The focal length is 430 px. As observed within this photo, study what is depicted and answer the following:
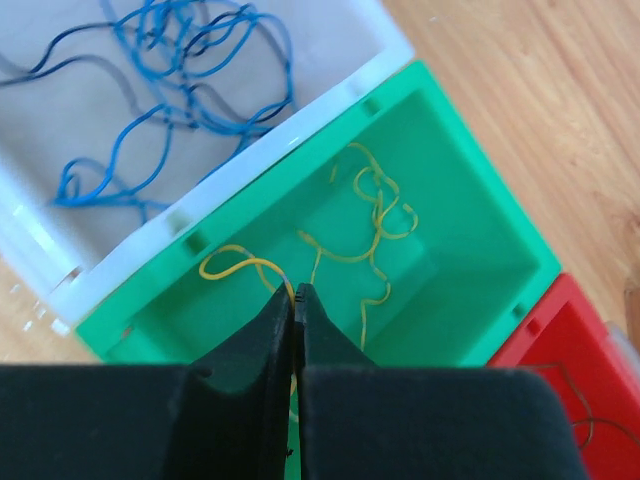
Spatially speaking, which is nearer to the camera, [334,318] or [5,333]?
[5,333]

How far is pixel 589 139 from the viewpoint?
0.329 metres

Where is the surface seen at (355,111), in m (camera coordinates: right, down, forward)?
(0.014, -0.052, 0.173)

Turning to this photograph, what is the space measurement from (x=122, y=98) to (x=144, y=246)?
10.8 cm

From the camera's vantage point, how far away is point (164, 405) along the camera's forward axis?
0.031 meters

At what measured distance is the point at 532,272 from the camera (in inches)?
7.90

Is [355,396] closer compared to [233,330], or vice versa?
[355,396]

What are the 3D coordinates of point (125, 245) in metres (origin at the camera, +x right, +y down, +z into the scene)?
(-0.065, 0.002, 0.143)

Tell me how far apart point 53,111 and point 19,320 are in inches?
3.90

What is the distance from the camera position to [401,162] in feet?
0.746

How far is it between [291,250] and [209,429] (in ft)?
0.647

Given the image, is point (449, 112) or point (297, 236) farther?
point (297, 236)

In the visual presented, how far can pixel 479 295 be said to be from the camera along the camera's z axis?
8.35 inches

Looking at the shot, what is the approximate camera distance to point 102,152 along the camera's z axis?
207 mm

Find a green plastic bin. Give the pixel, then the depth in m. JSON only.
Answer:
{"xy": [480, 226], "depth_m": 0.214}

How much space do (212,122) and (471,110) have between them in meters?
0.176

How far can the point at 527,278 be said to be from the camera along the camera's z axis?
0.653 feet

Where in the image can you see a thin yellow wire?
[234, 261]

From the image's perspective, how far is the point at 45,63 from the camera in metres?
0.198
